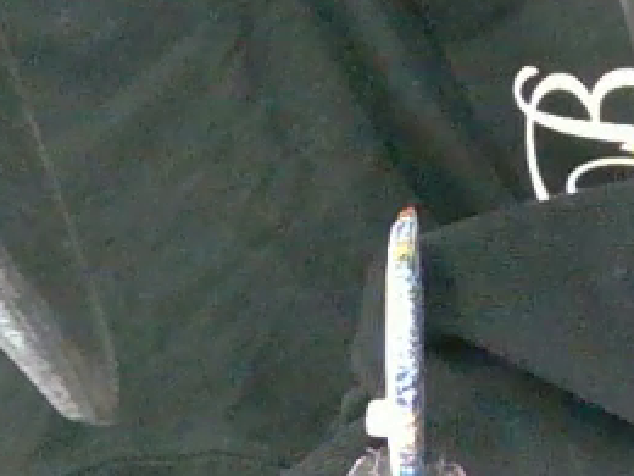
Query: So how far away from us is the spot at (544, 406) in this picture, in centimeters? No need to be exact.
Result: Close to 23cm.
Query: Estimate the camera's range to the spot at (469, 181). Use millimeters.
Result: 287mm, roughly.
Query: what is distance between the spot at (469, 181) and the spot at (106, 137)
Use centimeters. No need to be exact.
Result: About 11cm apart.
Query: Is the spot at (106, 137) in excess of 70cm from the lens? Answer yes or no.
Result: No.
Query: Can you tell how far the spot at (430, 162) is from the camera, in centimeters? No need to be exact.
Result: About 29cm from the camera.
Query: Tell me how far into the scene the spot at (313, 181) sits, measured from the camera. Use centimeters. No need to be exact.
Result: Depth: 30cm.
